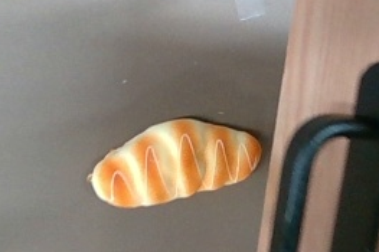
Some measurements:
What does the striped orange bread-shaped toy near <176, 165> measure lengthwise, in m? No need to be exact. Digits only. 0.14
Tell me the width of the striped orange bread-shaped toy near <176, 165> in the real world. In m, please. No need to be exact. Digits only. 0.06
